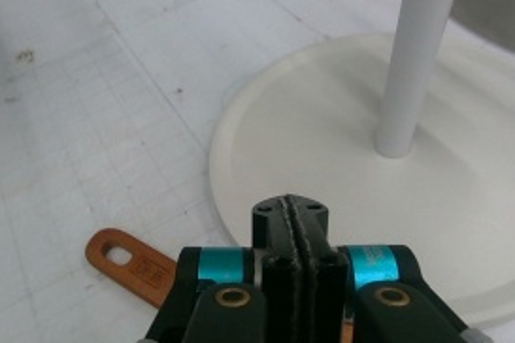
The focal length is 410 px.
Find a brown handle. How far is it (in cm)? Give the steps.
Location: (144, 276)
Opposite edges: (119, 281), (144, 243)
Size in pixels = √((144 - 119)² + (281 - 243)²) = 45 px
Real size ≈ 2.3 cm
Depth = focal length · real size / size in pixels = 410 · 2.3 / 45 = 21.0 cm
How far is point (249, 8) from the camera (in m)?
0.343
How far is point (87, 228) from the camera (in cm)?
23.9
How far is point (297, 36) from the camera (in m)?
0.314
